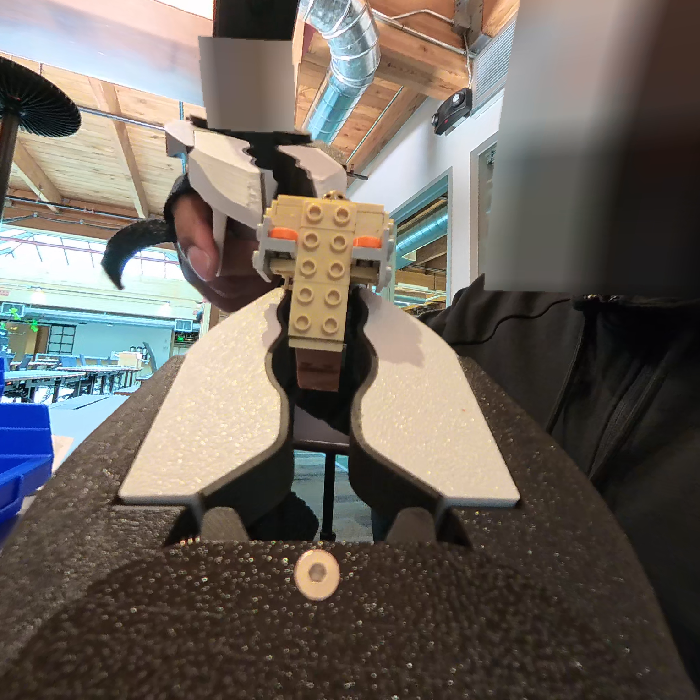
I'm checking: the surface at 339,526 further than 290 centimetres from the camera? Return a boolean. false
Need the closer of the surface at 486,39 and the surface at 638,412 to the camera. surface at 638,412
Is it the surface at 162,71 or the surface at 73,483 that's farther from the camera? surface at 162,71
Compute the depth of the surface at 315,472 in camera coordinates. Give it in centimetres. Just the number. 280
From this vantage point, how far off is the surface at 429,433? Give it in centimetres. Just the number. 8
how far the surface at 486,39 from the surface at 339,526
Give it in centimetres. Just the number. 294
